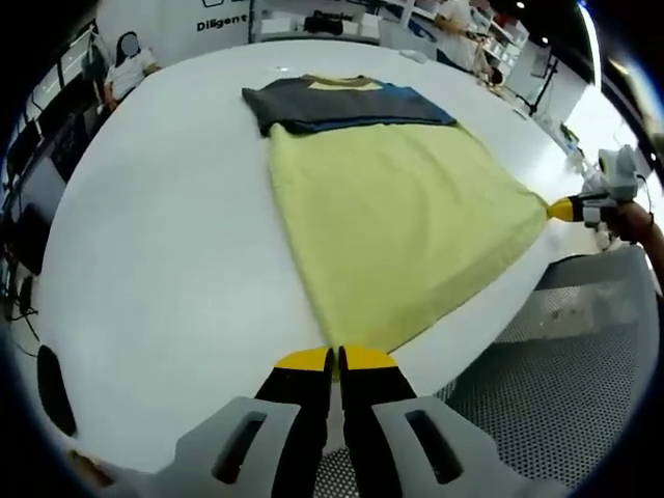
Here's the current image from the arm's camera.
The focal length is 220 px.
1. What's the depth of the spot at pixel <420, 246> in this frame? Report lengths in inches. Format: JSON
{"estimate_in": 6.1}
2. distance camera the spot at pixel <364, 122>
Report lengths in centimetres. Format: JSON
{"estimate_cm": 24.2}
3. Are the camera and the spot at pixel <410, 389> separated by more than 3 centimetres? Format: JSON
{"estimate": true}
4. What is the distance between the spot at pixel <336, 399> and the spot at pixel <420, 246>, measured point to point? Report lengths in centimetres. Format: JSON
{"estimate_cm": 11.9}
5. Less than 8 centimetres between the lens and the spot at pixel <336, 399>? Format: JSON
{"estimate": false}
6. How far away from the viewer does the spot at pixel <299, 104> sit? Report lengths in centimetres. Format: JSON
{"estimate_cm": 23.9}
